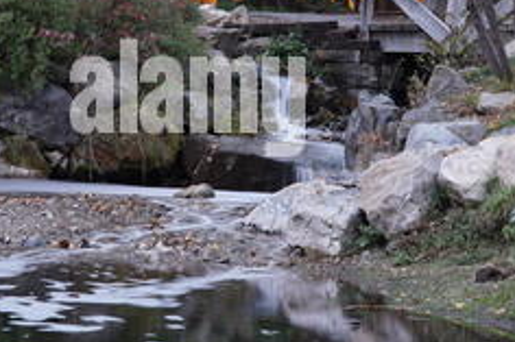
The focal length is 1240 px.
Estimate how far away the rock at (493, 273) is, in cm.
953.1
